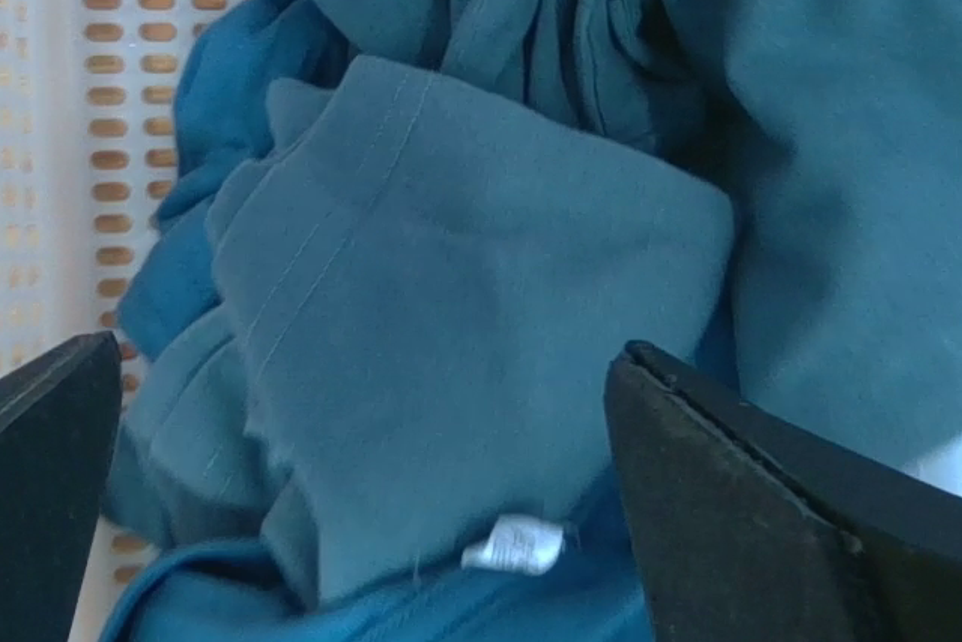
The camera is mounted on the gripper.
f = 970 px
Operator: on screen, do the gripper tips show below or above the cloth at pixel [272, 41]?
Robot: below
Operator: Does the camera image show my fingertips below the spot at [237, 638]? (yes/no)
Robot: no
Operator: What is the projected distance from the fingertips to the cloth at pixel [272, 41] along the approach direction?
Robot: about 12.8 cm
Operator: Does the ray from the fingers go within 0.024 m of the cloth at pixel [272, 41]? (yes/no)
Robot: no
